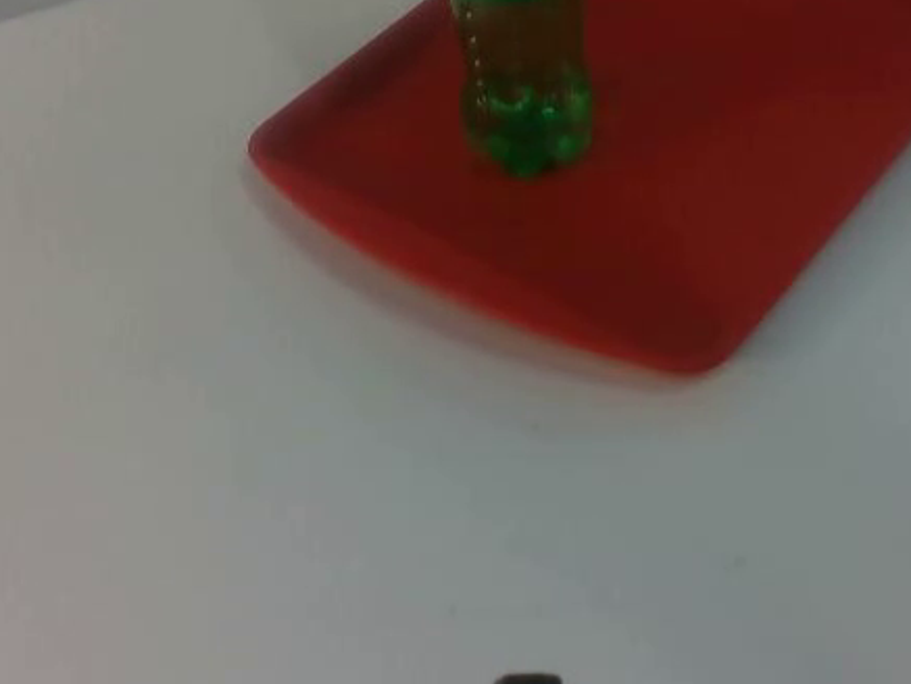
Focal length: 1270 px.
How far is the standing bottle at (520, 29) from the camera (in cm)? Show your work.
Physical size ≈ 5.4 cm
Opposite edges: (458, 31), (583, 28)
Size in the image = √((583 − 458)² + (31 − 28)²) = 125 px
Distance from the camera = focal length × physical size / size in the image = 1270 × 5.4 / 125 = 54.9 cm
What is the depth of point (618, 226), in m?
0.572
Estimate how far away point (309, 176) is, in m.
0.572
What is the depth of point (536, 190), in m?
0.588
